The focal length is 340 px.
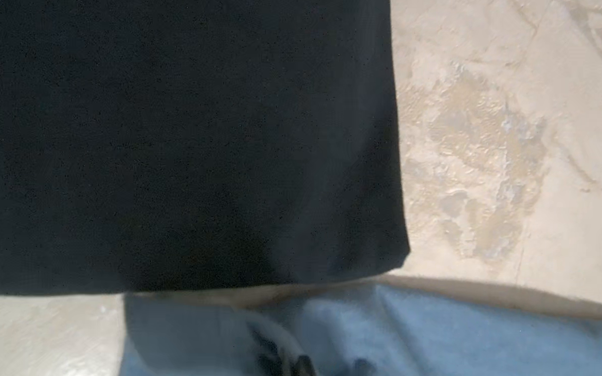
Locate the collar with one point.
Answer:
[187,352]

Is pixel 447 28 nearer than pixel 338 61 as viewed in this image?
No

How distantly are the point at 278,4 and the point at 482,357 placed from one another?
0.181m

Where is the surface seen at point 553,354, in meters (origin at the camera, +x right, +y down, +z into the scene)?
(0.131, 0.081, 0.182)

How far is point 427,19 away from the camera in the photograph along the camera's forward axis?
0.165 meters

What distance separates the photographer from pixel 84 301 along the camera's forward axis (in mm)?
137

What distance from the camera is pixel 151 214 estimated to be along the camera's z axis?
122 mm

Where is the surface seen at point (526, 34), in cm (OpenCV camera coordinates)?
(11.9, -7.6, 17.9)

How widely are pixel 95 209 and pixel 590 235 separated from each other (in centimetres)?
24.8

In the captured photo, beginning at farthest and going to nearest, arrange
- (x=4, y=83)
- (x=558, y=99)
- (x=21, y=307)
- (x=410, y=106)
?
(x=558, y=99)
(x=410, y=106)
(x=21, y=307)
(x=4, y=83)

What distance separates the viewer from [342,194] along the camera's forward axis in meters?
0.138

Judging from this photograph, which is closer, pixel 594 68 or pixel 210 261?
pixel 210 261

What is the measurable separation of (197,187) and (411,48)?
0.388 feet

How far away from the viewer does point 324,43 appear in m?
0.132

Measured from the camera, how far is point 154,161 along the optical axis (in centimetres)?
12.0

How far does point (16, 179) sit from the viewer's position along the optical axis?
0.110 m

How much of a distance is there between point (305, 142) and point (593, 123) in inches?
6.84

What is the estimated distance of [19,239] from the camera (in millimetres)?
112
